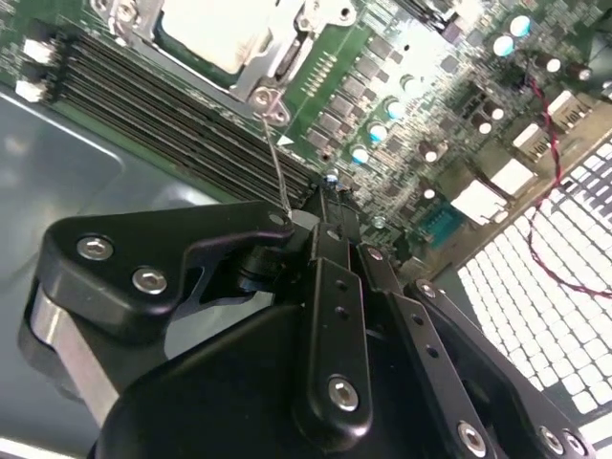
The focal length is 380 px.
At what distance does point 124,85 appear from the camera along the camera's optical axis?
0.19 m

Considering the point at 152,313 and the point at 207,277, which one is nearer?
the point at 152,313

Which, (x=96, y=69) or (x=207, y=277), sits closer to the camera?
(x=207, y=277)

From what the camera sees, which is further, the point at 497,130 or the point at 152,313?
the point at 497,130

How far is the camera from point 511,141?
0.18 meters

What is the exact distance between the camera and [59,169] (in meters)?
0.19

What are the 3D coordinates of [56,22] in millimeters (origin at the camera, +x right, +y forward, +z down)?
(-114, 173, -95)

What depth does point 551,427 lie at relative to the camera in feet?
0.26

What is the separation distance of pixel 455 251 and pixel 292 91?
120 millimetres

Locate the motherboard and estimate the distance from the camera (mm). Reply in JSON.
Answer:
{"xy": [382, 86], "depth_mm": 183}

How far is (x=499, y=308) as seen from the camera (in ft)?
0.54

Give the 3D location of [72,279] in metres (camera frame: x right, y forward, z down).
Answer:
(-0.040, 0.065, 0.009)

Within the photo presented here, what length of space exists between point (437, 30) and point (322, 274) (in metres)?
0.12

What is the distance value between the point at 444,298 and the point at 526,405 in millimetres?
38

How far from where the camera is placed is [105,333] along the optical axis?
6.7cm

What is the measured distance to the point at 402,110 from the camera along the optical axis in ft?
0.60

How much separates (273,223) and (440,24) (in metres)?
0.12

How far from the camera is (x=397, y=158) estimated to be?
204mm
